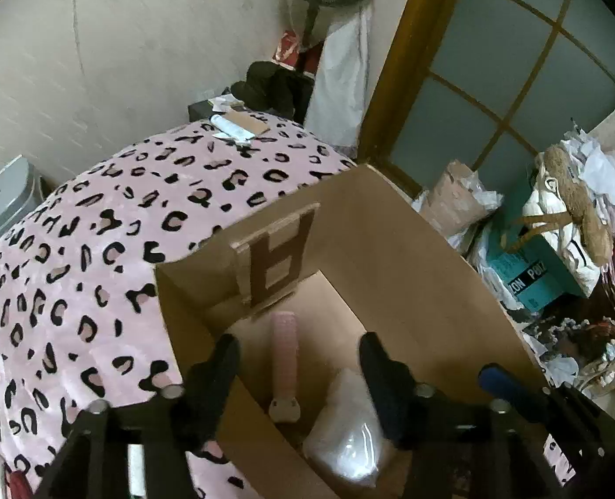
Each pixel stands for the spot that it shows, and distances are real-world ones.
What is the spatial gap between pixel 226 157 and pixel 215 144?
5.1 cm

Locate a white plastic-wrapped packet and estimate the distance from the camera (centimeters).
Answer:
[345, 432], 17.5 centimeters

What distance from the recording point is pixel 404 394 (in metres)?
0.073

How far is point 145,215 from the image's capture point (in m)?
0.314

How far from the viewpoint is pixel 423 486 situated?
0.038m

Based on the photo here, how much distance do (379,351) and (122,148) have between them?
3.910ft

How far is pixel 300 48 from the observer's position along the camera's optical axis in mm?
935

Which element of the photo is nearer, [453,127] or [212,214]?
[212,214]

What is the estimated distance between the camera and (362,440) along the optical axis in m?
0.173

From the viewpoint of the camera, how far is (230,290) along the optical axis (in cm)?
18.2

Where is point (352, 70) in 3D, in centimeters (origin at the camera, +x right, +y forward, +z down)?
(18.7, 92.8, -74.1)

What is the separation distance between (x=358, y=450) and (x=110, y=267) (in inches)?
12.78

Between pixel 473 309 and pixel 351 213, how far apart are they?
0.112 metres

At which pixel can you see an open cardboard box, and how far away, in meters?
[416,256], 0.171 meters

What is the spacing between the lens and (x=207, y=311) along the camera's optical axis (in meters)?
0.191

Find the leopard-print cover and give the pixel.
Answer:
(65,282)

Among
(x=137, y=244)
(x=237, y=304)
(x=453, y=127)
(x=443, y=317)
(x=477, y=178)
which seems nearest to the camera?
(x=443, y=317)

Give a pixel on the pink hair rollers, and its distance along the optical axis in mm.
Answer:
[285, 348], 235 mm

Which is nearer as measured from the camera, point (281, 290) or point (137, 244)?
point (281, 290)

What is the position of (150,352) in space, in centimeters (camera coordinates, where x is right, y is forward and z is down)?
(-15.5, 22.1, 9.9)

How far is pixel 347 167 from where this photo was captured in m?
0.455
